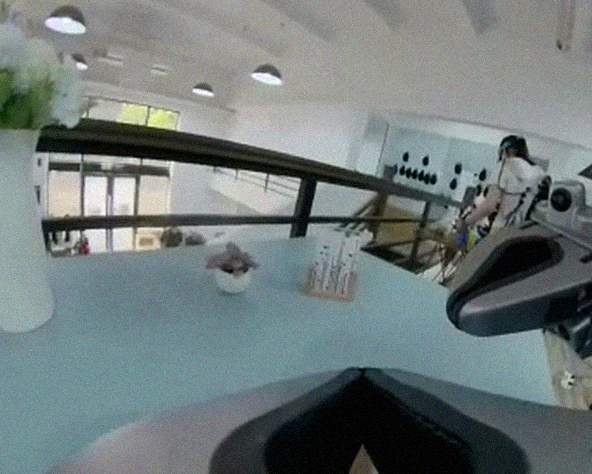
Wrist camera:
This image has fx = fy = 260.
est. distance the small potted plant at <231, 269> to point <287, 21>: 5.33 metres
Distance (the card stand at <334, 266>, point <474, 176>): 5.10 metres
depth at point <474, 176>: 4.21 metres
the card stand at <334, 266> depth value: 0.53 metres
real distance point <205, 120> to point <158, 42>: 2.18 metres
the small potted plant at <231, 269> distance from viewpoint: 0.46 metres
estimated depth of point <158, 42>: 4.91 metres
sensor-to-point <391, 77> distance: 3.76 metres
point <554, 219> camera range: 0.14 metres
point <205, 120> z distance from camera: 6.55 metres
